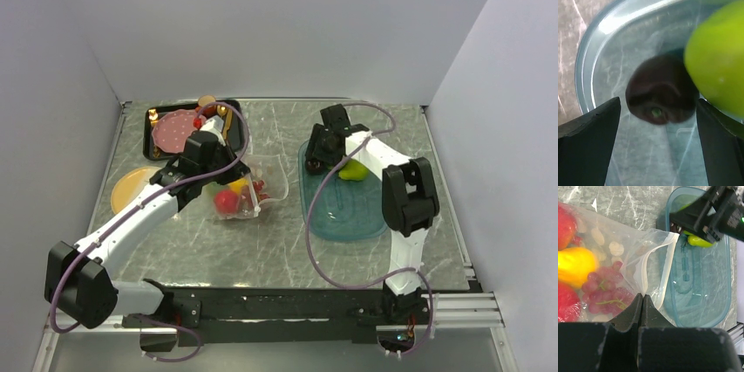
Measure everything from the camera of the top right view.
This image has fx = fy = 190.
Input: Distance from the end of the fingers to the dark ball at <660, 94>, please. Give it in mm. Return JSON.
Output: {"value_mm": 13}
